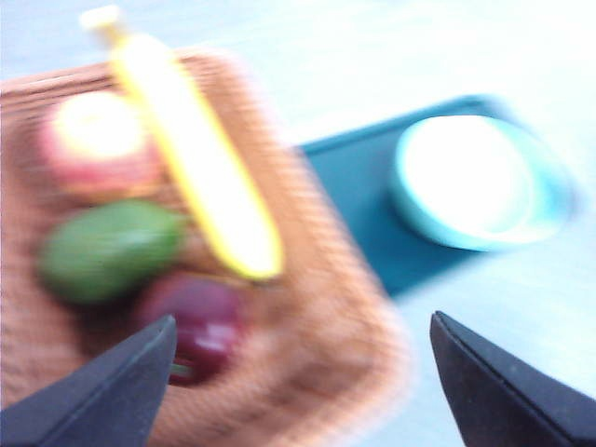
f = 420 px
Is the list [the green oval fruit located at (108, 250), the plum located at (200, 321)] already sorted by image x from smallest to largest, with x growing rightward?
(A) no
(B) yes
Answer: B
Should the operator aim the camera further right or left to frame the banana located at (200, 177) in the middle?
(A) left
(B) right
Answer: A
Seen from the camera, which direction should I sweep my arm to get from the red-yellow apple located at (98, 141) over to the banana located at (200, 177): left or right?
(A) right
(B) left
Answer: A
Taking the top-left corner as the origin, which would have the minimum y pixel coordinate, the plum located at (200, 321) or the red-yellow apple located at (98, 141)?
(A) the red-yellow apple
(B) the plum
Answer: A
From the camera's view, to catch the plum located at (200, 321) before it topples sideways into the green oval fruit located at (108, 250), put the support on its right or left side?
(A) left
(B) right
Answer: A
